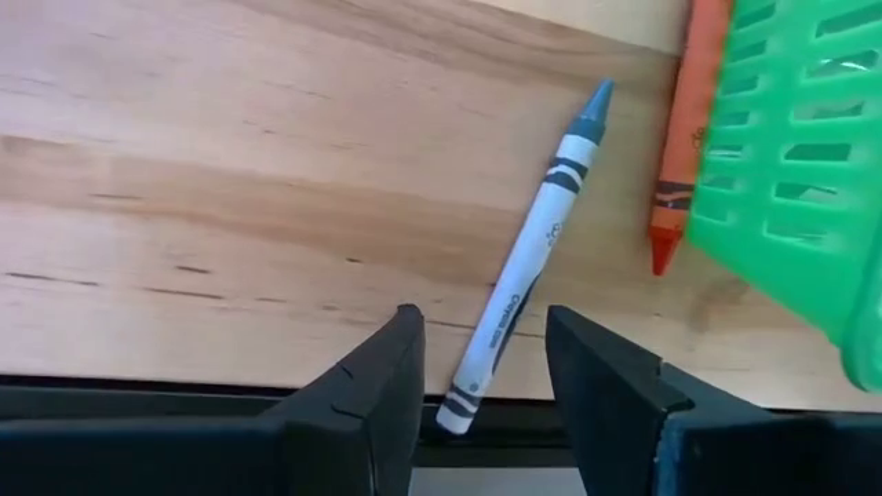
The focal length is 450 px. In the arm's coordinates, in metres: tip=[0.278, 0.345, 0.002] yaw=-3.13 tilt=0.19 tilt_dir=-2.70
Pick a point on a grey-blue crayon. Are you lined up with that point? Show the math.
Grey-blue crayon: at (531, 269)
Where the gripper would land: (489, 320)
Gap right in the picture: about 0.010 m
Gap up in the picture: about 0.013 m
Picture right, in the arm's axes = (cos(yaw), sin(yaw)) = (cos(-3.13), sin(-3.13)) = (-1.000, -0.012)
Picture up, in the arm's axes = (-sin(yaw), cos(yaw)) = (0.012, -1.000)
Move = gap right * picture right + gap up * picture up = 0.010 * (-1.000, -0.012) + 0.013 * (0.012, -1.000) = (-0.010, -0.013) m
Goal = tip + move = (0.278, 0.345) + (-0.010, -0.013) = (0.268, 0.332) m
Distance to move = sqrt((-0.010)^2 + (-0.013)^2) = 0.016 m
Lined up (within 0.02 m)? 0.016 < 0.02, so yes
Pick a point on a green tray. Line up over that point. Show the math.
Green tray: at (806, 178)
Where the gripper would land: (489, 320)
Gap right in the picture: about 0.049 m
Gap up in the picture: about 0.038 m
Picture right, in the arm's axes = (cos(yaw), sin(yaw)) = (cos(-3.13), sin(-3.13)) = (-1.000, -0.012)
Picture up, in the arm's axes = (-sin(yaw), cos(yaw)) = (0.012, -1.000)
Move = gap right * picture right + gap up * picture up = 0.049 * (-1.000, -0.012) + 0.038 * (0.012, -1.000) = (-0.049, -0.039) m
Goal = tip + move = (0.278, 0.345) + (-0.049, -0.039) = (0.229, 0.306) m
Distance to move = sqrt((-0.049)^2 + (-0.039)^2) = 0.063 m
Lined up before moving (within 0.02 m)? 0.063 >= 0.02, so no
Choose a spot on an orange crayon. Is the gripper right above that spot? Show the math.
Orange crayon: at (685, 126)
Where the gripper would land: (489, 320)
Gap right in the picture: about 0.047 m
Gap up in the picture: about 0.046 m
Picture right, in the arm's axes = (cos(yaw), sin(yaw)) = (cos(-3.13), sin(-3.13)) = (-1.000, -0.012)
Picture up, in the arm's axes = (-sin(yaw), cos(yaw)) = (0.012, -1.000)
Move = gap right * picture right + gap up * picture up = 0.047 * (-1.000, -0.012) + 0.046 * (0.012, -1.000) = (-0.046, -0.047) m
Goal = tip + move = (0.278, 0.345) + (-0.046, -0.047) = (0.232, 0.298) m
Distance to move = sqrt((-0.046)^2 + (-0.047)^2) = 0.066 m
Lined up (within 0.02 m)? 0.066 >= 0.02, so no
